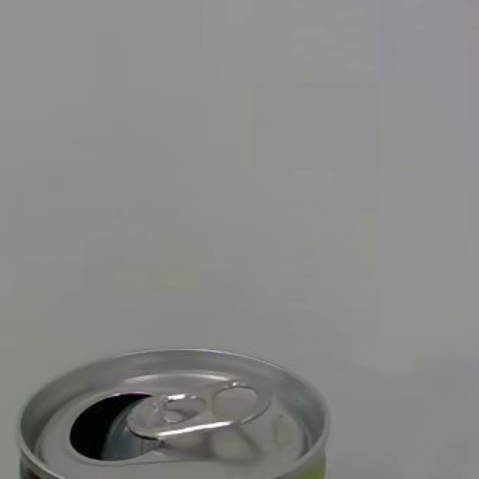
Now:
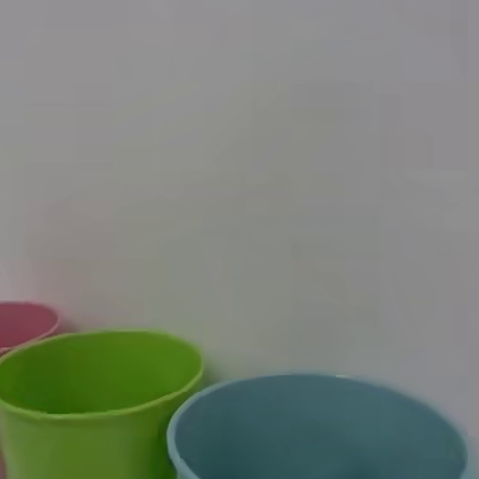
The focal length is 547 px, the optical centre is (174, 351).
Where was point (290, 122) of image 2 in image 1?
[84, 220]
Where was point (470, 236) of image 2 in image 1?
[413, 390]
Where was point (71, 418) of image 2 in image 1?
out of view
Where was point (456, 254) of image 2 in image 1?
[394, 418]
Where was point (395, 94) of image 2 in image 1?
[246, 164]
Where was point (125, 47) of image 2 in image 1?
out of view
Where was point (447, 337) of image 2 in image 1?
out of view
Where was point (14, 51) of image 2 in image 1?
out of view
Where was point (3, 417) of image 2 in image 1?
out of view
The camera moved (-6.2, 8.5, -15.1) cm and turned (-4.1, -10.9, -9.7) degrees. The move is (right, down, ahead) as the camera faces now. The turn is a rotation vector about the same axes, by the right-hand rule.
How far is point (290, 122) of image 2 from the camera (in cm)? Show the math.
Match in image 1: (84, 220)
Lens distortion: small
With the camera's turn undone = (84, 220) rotated by (4.1, 10.9, 9.7) degrees = (215, 175)
Shift in x = 215 - 290 = -75 px
Pixels from centre = 215 - 174 = 41 px
Depth = (focal length × move right - pixels from centre × move ahead) / shift = (547 × (-6.2) - 41 × (-15.1)) / (-75) = (-3391.4 - (-619.1)) / (-75) = -2772.3 / (-75) = 37.0 cm
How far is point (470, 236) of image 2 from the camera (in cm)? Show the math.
Match in image 1: (413, 390)
Lens distortion: small
With the camera's turn undone = (413, 390) rotated by (4.1, 10.9, 9.7) degrees = (539, 406)
Shift in y = 406 - 236 = 170 px
Pixels from centre = 406 - 351 = 55 px
Depth = (focal length × move down - pixels from centre × move ahead) / shift = (547 × 8.5 - 55 × (-15.1)) / 170 = (4649.5 - (-830.5)) / 170 = 5480 / 170 = 32.2 cm
